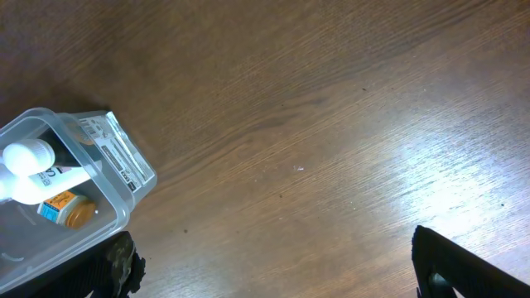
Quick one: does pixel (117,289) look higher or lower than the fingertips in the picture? lower
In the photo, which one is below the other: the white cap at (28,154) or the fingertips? the fingertips
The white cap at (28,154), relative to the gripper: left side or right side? left
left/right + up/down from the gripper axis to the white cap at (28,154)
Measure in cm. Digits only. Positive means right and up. [-19.7, -2.6]
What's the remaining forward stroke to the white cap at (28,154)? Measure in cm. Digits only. 12.7
